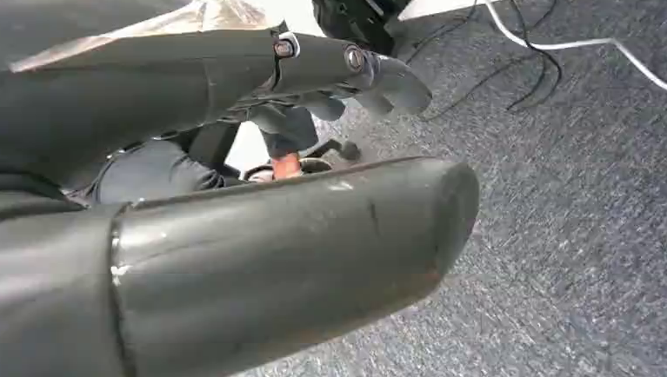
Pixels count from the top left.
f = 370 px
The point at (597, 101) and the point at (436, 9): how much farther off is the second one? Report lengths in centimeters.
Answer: 46.1
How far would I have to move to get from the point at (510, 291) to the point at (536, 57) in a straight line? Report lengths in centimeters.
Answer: 48.7
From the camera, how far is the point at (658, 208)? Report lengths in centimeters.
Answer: 49.6
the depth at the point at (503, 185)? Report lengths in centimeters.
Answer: 67.9
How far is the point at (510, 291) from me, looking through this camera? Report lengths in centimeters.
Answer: 58.2
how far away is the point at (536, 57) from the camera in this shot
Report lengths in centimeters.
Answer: 76.5
